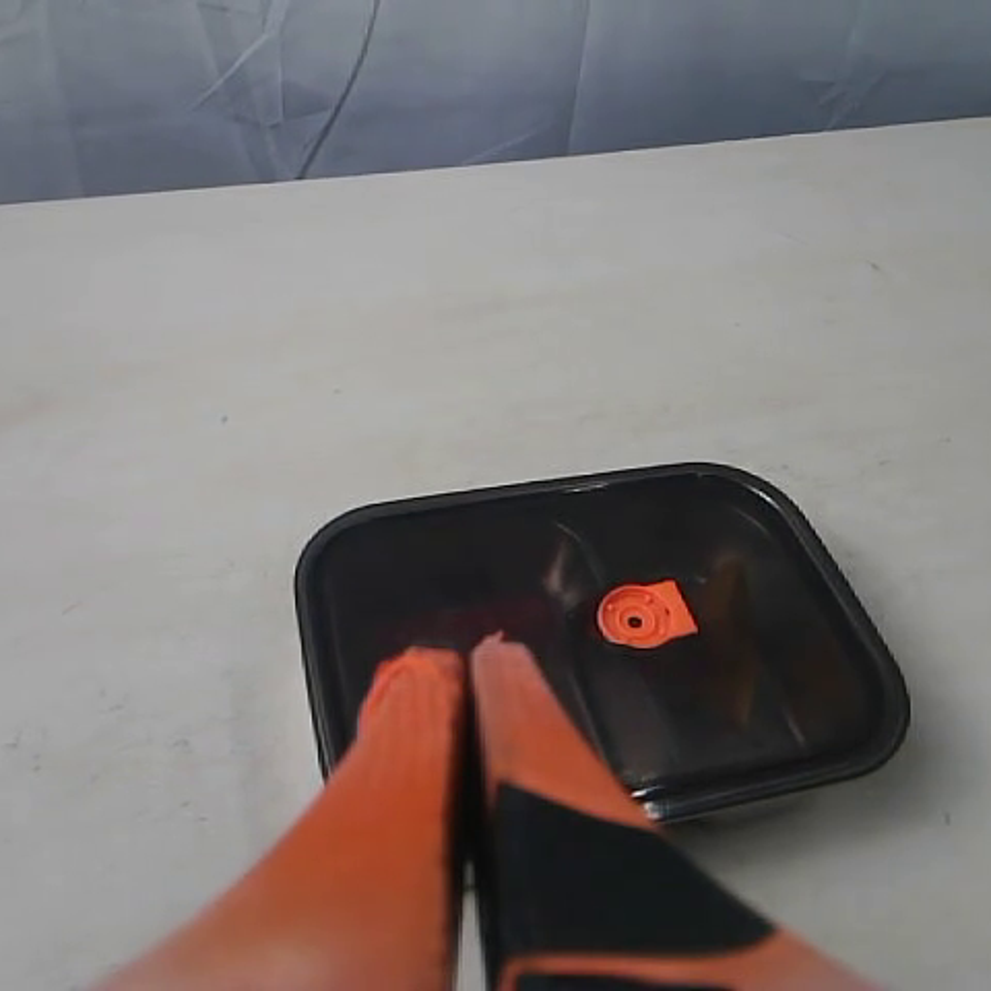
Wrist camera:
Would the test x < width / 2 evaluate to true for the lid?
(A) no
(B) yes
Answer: A
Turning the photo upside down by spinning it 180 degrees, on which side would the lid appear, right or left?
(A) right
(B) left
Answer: B
